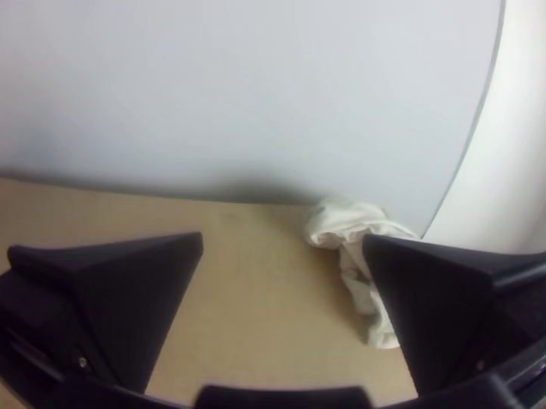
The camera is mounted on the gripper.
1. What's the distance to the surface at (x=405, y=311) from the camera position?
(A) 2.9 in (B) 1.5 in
(A)
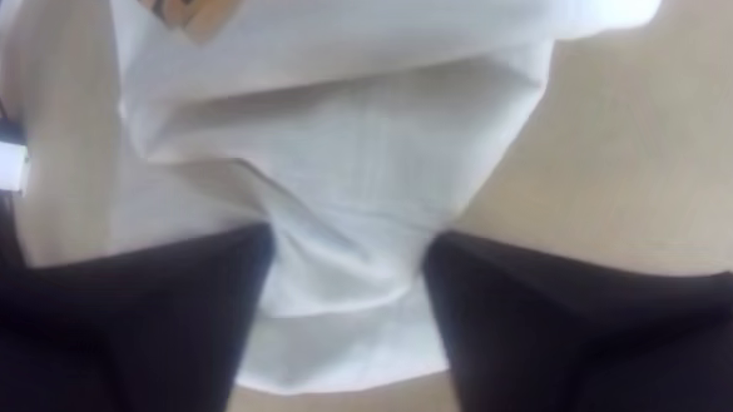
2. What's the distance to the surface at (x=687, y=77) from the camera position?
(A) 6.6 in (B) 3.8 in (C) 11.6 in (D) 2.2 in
(B)
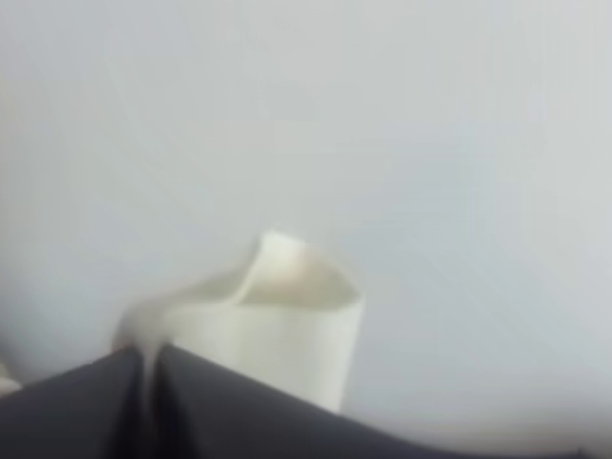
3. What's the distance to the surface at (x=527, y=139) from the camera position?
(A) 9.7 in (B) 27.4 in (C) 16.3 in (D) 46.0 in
(C)
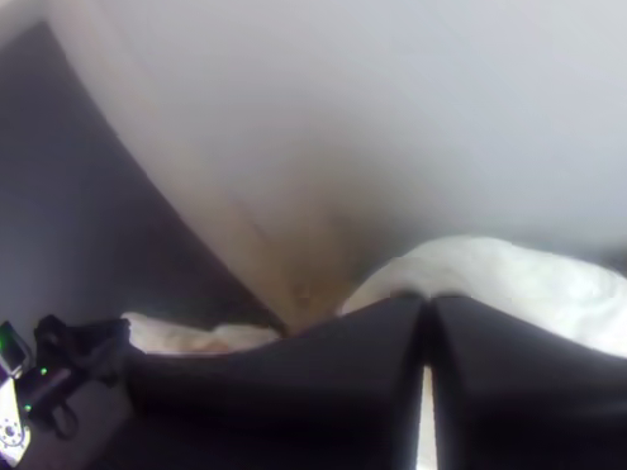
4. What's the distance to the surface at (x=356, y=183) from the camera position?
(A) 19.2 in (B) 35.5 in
(B)
